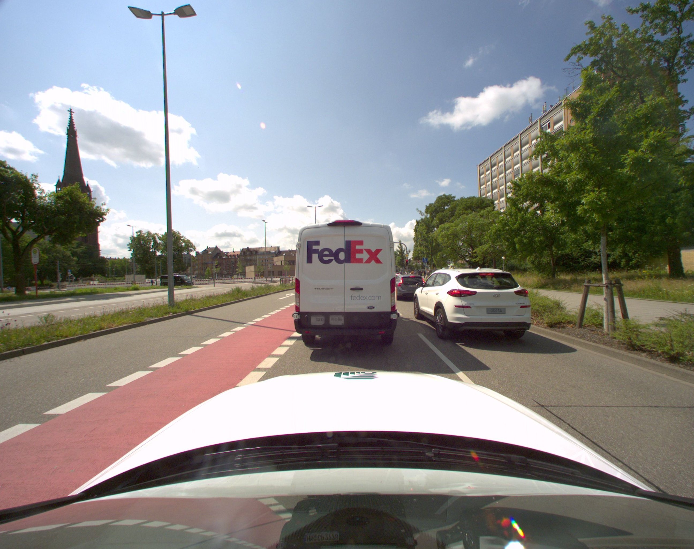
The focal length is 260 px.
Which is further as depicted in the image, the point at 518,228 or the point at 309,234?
the point at 518,228

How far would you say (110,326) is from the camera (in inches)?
278

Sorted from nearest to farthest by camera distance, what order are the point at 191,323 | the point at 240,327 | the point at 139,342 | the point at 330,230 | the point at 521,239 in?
the point at 330,230
the point at 139,342
the point at 240,327
the point at 191,323
the point at 521,239

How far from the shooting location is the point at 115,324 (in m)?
7.45

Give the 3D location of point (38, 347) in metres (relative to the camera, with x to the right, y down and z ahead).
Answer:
(-6.46, 1.51, 5.35)

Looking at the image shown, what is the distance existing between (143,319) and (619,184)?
12776 millimetres

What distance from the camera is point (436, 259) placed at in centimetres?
3428

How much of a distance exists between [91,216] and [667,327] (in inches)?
1408

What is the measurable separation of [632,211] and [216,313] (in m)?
20.2

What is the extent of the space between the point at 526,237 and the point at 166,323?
61.5 feet

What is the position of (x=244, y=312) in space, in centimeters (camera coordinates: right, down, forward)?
(-431, 158, 1046)

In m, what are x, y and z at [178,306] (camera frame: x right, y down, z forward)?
(-6.79, 1.31, 10.17)

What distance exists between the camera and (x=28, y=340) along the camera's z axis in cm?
548

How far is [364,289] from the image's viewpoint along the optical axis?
4850 mm

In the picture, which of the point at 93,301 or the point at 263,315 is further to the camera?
the point at 93,301

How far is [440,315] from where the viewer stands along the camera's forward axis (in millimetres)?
6139

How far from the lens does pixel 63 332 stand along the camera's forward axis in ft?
20.2

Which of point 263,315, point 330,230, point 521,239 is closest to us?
point 330,230

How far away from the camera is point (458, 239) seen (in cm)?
3156

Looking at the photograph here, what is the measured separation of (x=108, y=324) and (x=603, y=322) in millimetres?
12359

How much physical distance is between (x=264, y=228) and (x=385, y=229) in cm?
5229

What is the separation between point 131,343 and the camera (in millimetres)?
5962

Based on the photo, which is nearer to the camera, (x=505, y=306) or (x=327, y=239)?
(x=327, y=239)
